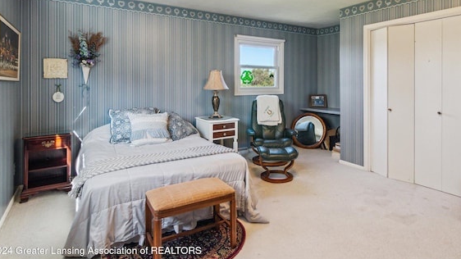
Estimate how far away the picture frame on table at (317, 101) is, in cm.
593.8
